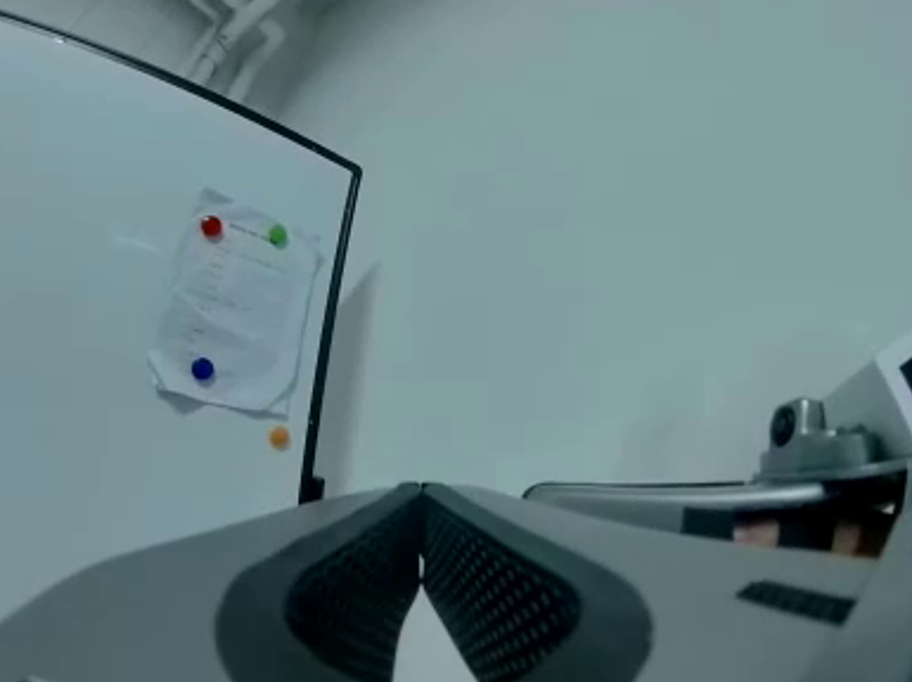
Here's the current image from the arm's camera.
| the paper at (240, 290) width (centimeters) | 20.0 |
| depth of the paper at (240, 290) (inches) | 19.3 |
